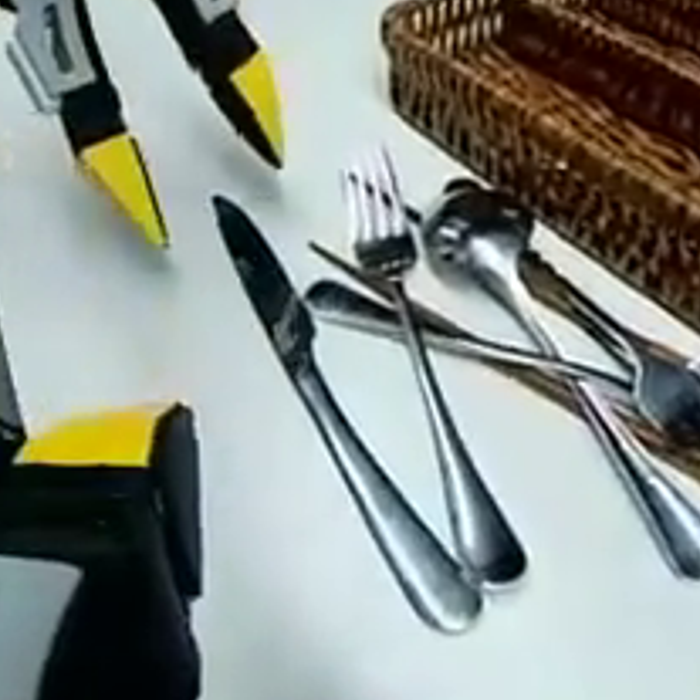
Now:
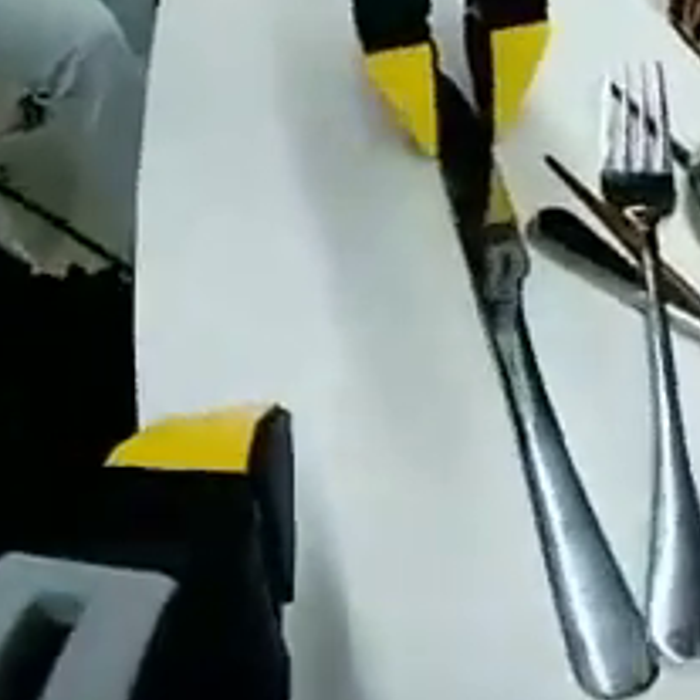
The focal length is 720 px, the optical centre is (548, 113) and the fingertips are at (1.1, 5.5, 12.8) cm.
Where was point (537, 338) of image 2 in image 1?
[328, 379]
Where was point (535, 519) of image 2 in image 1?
[358, 508]
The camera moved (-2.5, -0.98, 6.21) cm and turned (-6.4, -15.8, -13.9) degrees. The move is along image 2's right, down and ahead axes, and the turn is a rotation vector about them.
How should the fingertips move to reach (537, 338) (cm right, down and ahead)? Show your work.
Match in image 1: (328, 379)
Lens distortion: too large to triangulate
Estimated depth ≈ 19.5 cm
Right of the camera ≈ -0.3 cm
Down from the camera ≈ 6.3 cm
Offset = (right, down, depth) - fingertips = (-0.3, 6.3, 19.5) - (1.1, 5.5, 12.8) = (-1.4, 0.8, 6.7) cm
Between the fingers? no
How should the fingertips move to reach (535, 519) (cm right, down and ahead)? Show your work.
Match in image 1: (358, 508)
Lens distortion: noticeable, but triangulation still works here
With the camera's turn undone = (358, 508) rotated by (6.4, 15.8, 13.9) degrees = (492, 366)
Disparity in y = 366 - 519 = -153 px
Pixels from centre = 366 - 113 = 253 px
Depth = (focal length · move down - pixels from centre · move ahead) / disparity = (720 · (-0.98) - 253 · 6.21) / (-153) = (-705.6 - 1571.13) / (-153) = -2276.73 / (-153) = 14.9 cm
Right of the camera ≈ -0.3 cm
Down from the camera ≈ 9.5 cm
Offset = (right, down, depth) - fingertips = (-0.3, 9.5, 14.9) - (1.1, 5.5, 12.8) = (-1.4, 4.0, 2.1) cm
Between the fingers? no
